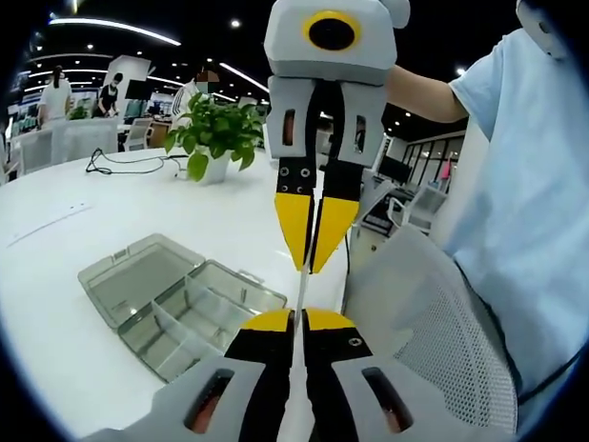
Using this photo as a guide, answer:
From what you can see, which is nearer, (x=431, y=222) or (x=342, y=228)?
(x=342, y=228)

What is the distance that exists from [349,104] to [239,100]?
5980mm

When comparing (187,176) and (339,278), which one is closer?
(339,278)

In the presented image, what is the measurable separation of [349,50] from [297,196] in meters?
0.09

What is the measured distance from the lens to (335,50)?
0.08m

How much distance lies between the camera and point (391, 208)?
251.8cm

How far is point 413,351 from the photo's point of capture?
17.5 centimetres

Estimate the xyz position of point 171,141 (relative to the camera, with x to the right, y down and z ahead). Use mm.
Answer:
(-386, -247, 506)

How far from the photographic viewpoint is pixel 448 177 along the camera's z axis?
7.208 feet

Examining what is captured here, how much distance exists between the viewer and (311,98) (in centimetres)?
11.2

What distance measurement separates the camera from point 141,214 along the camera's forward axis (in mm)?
346

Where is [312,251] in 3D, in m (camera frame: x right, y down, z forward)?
(0.010, 0.018, 0.115)

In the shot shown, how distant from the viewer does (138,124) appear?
1816 mm

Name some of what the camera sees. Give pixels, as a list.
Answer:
- clear divider [300, 292]

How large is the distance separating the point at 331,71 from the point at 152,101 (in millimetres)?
5156

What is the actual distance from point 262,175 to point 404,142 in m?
6.17

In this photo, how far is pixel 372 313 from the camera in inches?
10.32

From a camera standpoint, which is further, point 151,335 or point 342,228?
point 151,335
